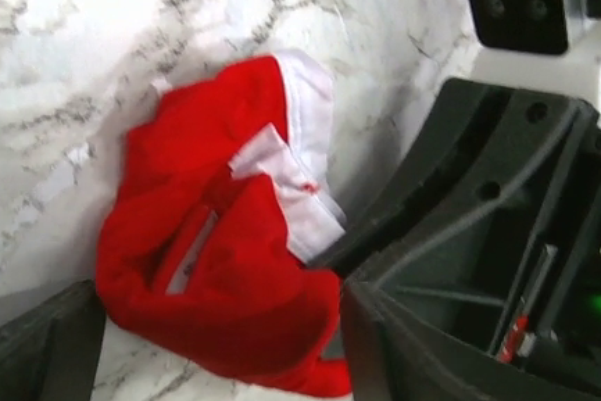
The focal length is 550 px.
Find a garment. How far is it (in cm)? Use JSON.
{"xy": [222, 211], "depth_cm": 16.4}
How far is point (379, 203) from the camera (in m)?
0.211
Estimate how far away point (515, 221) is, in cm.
19.7
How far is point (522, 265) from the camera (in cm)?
19.7
